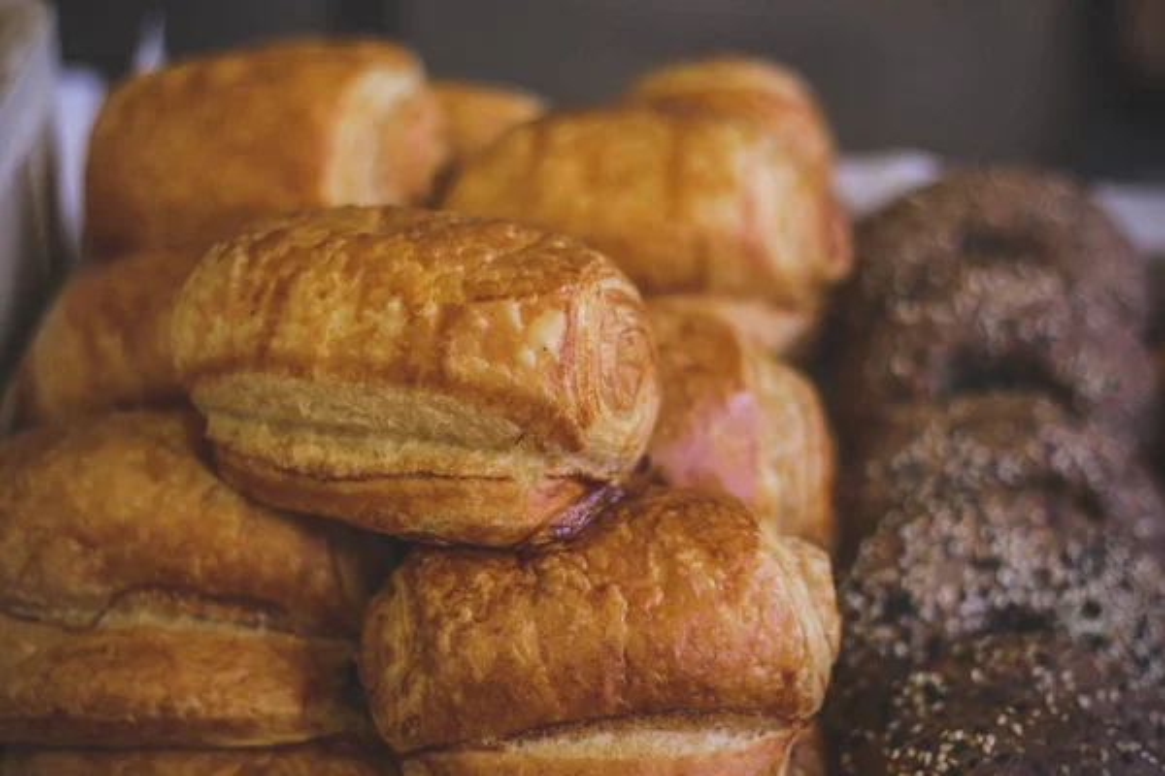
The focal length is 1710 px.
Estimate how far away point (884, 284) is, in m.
0.528
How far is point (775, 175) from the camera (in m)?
0.468
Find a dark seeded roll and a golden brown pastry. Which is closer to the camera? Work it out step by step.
Dark seeded roll: at (1000, 348), depth ≈ 50.8 cm
Golden brown pastry: at (418, 371), depth ≈ 35.9 cm
Depths: 35.9 < 50.8
Closer: golden brown pastry
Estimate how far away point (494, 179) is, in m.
0.465
